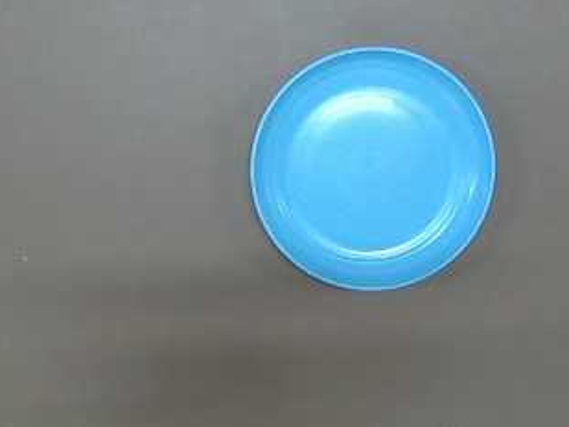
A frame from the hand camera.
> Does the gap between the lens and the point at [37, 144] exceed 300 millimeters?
Yep.
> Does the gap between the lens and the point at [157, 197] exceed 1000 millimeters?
Nope.
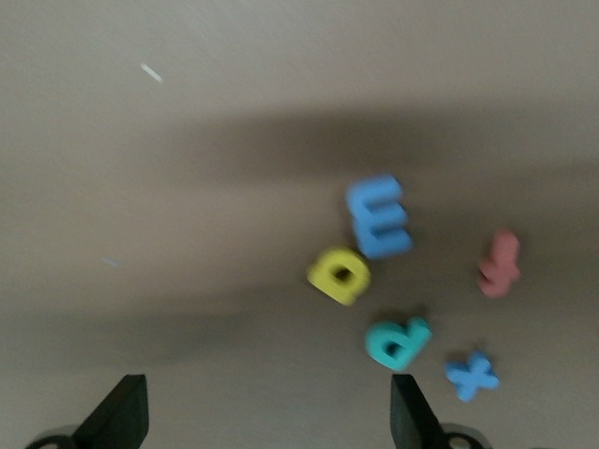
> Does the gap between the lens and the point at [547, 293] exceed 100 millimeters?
Yep.
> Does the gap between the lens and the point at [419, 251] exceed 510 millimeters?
Nope.
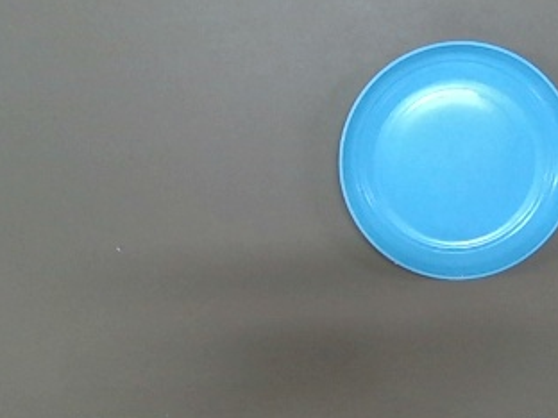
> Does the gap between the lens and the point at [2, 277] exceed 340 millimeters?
Yep.
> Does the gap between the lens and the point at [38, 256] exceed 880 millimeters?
Nope.
